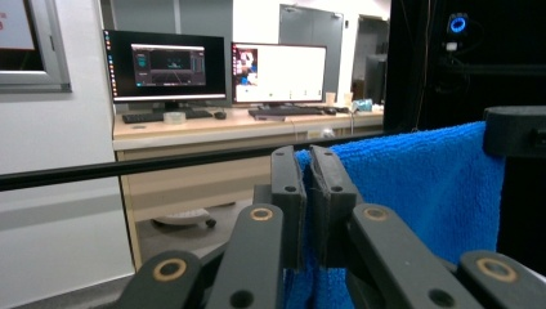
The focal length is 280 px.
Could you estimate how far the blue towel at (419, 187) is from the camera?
14.5 centimetres

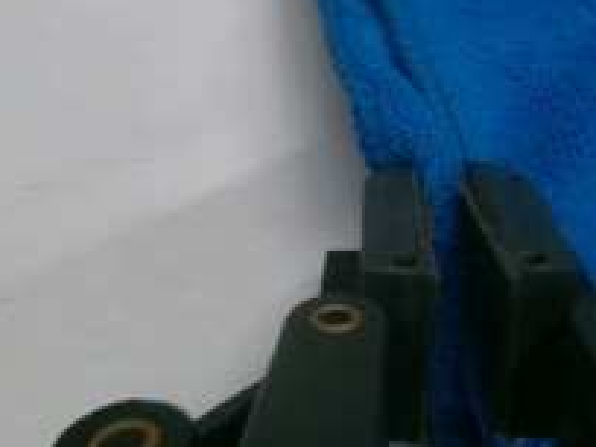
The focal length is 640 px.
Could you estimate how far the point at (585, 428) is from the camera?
6.4 centimetres

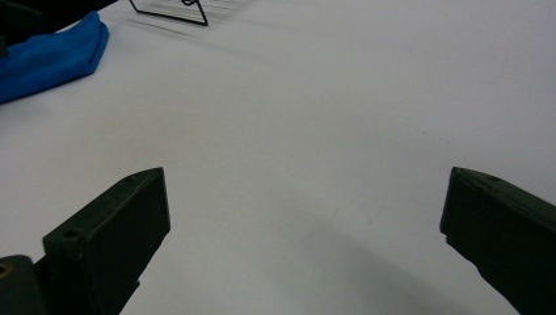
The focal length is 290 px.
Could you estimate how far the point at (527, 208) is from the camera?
6.5 centimetres

